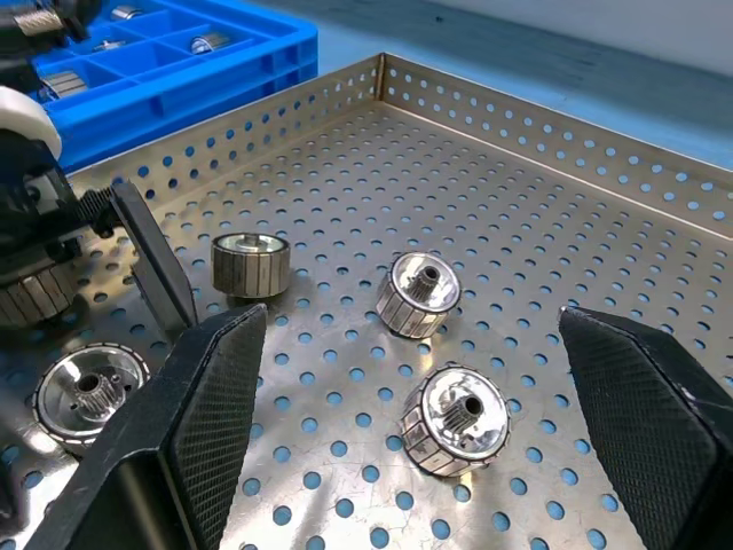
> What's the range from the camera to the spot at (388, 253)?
248mm
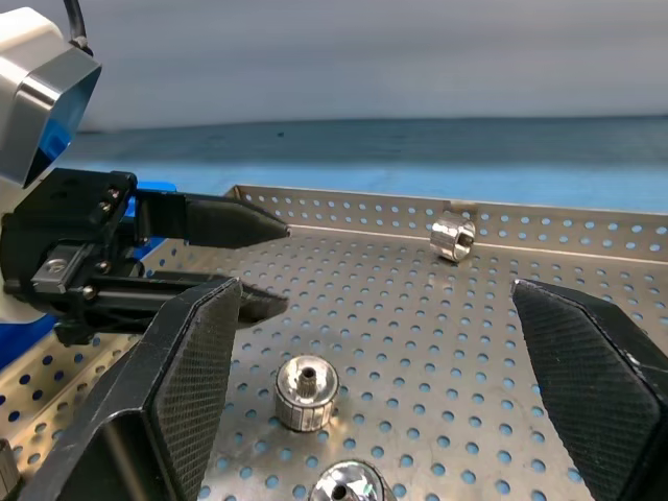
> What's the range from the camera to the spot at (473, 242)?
317mm
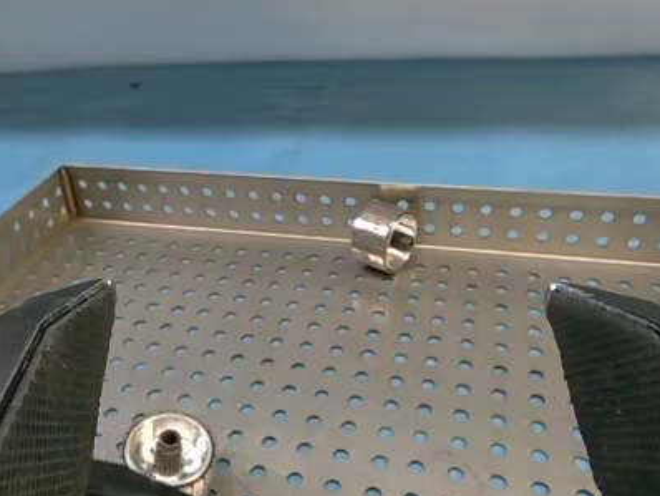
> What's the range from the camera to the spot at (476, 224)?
367mm
